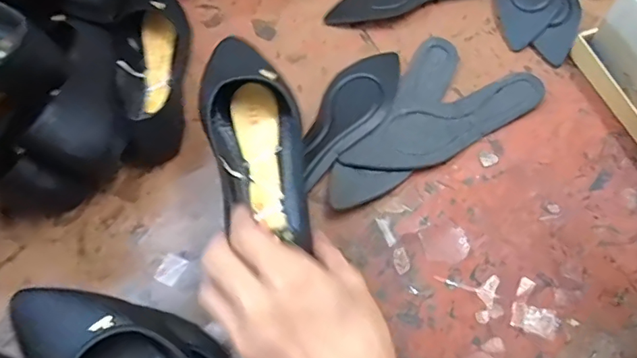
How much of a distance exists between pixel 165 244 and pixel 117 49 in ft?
0.785

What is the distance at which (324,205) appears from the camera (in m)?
0.498

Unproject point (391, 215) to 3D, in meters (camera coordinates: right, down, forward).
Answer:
(0.077, 0.038, 0.495)

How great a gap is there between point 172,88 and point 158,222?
157 millimetres

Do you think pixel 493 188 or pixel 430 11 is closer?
pixel 493 188

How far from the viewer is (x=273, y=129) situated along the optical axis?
0.450 m

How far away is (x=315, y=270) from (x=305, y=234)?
0.088 meters

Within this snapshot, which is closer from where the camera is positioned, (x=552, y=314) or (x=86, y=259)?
(x=552, y=314)

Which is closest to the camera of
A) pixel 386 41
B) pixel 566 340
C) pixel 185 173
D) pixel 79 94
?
pixel 566 340

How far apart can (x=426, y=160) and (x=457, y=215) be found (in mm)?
69

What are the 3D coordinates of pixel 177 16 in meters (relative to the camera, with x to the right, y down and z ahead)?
(-0.166, -0.197, 0.614)

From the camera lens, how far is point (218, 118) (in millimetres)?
451

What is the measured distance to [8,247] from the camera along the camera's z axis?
52.9 cm

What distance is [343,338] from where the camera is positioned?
0.284 meters

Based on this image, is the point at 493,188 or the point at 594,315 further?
the point at 493,188

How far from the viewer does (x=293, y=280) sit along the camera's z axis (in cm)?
28.3

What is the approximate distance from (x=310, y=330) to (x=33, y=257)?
36.0 cm

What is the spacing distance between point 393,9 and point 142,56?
31.1 centimetres

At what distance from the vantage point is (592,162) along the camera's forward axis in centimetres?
49.9

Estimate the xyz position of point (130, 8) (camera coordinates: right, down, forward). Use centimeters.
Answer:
(-21.0, -19.7, 59.1)

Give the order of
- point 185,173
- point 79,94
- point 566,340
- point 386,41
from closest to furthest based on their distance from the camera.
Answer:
point 566,340 < point 79,94 < point 185,173 < point 386,41

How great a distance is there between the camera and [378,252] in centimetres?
47.8

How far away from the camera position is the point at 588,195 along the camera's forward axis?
48.1cm
